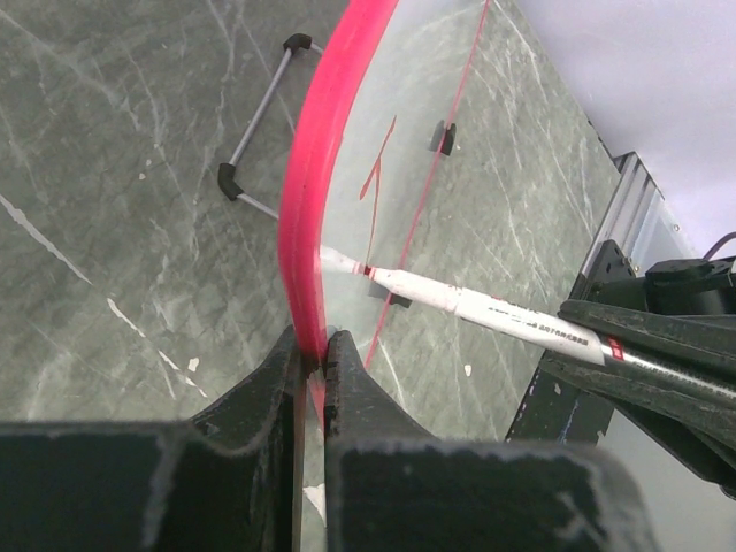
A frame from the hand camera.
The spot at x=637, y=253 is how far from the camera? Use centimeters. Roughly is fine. 68 centimeters
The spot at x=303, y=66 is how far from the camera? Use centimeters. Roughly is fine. 39 centimeters
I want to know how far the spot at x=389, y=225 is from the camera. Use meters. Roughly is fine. 0.41 meters
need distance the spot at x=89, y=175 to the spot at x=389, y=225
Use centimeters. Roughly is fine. 22 centimeters
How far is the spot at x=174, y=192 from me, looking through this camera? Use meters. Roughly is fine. 0.31 meters
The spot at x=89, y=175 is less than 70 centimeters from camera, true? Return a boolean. true
